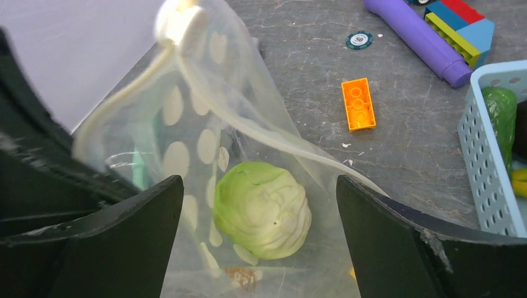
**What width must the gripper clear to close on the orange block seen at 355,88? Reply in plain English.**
3.2cm wide.

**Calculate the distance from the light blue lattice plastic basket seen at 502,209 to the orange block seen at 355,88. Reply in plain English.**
Looks like 19.5cm.

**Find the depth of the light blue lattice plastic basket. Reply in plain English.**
Roughly 20.6cm from the viewpoint.

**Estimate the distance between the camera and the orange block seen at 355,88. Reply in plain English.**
The orange block seen at 355,88 sits about 34.1cm away.

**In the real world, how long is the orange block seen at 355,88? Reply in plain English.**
Around 6.2cm, longest side.

